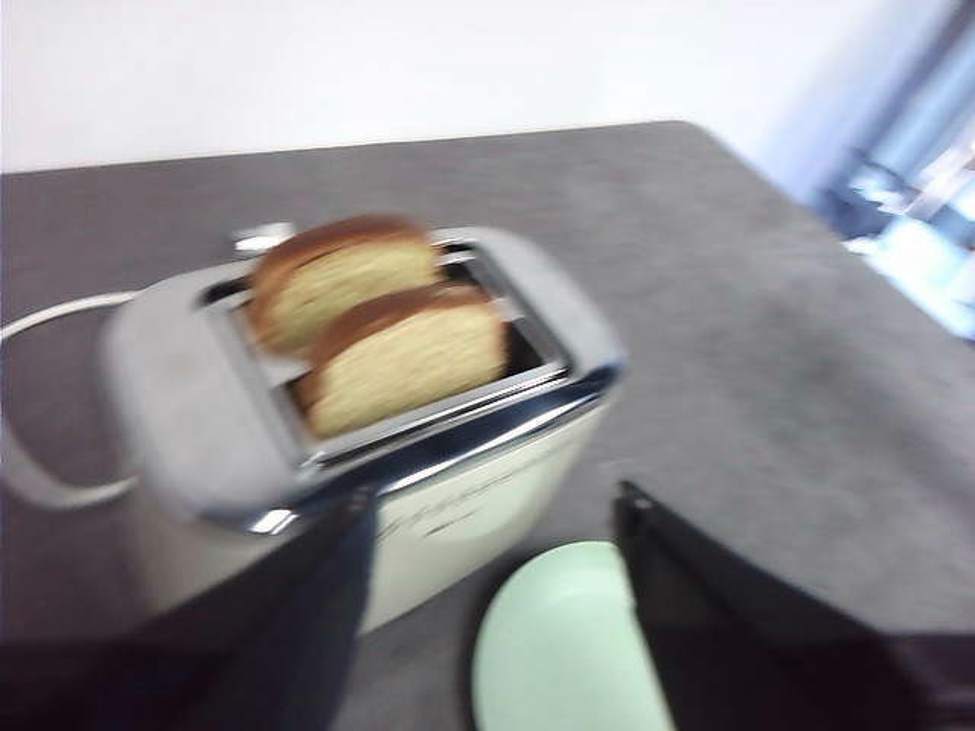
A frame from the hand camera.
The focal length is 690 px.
The arm's lateral step to align the jaws with the bread @ x=404, y=357 is 4.3cm left.
